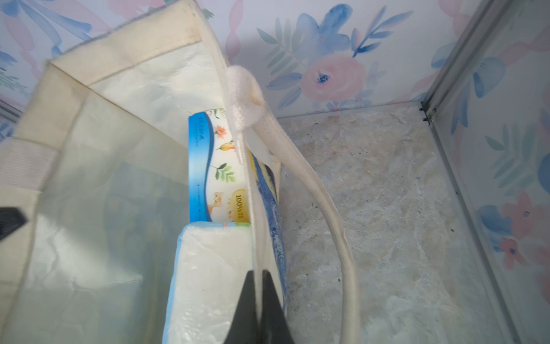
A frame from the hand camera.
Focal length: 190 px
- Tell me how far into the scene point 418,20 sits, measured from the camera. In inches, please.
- roughly 13.6 in
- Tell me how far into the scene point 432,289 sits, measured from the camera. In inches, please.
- roughly 12.4 in
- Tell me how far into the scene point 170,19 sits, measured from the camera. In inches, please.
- roughly 5.9 in
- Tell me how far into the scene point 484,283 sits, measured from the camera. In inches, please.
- roughly 12.0 in
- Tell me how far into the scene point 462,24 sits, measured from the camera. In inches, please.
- roughly 13.5 in
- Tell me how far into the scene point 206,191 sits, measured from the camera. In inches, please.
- roughly 7.3 in
